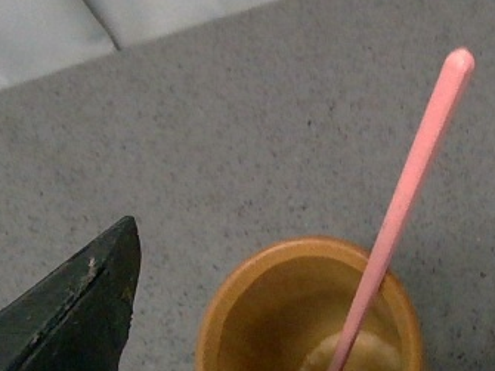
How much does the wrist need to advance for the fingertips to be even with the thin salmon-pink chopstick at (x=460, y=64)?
Approx. 6.9 centimetres.
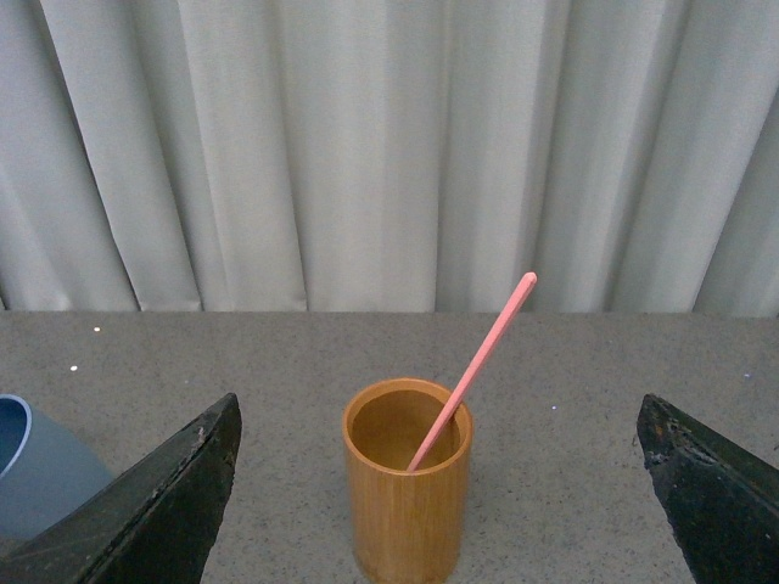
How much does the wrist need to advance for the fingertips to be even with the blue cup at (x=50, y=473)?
Approx. 14.0 centimetres.
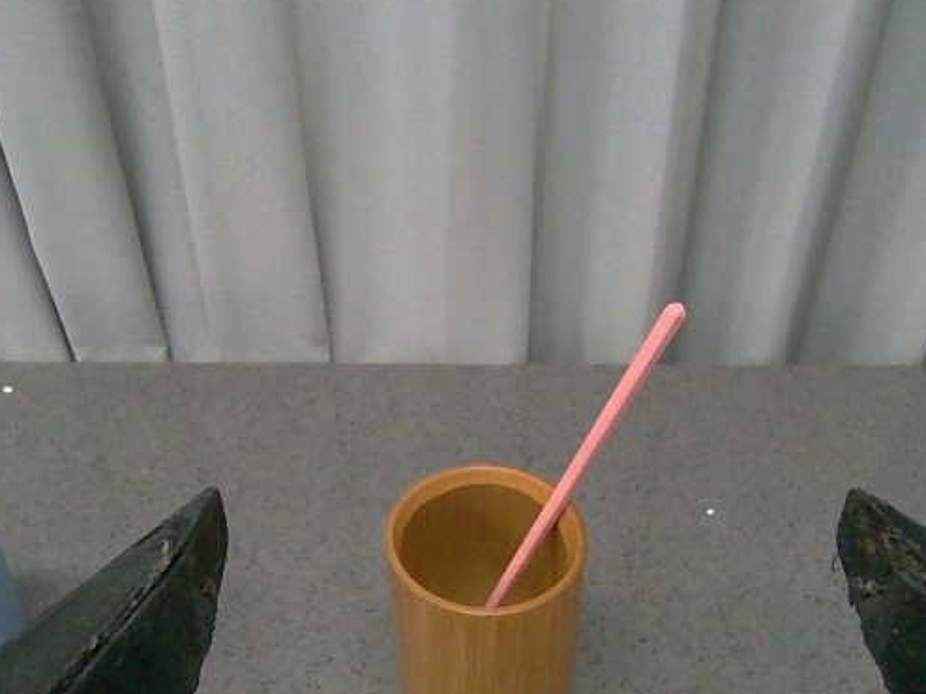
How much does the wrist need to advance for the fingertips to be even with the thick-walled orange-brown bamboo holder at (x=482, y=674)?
Approx. 10.6 centimetres.
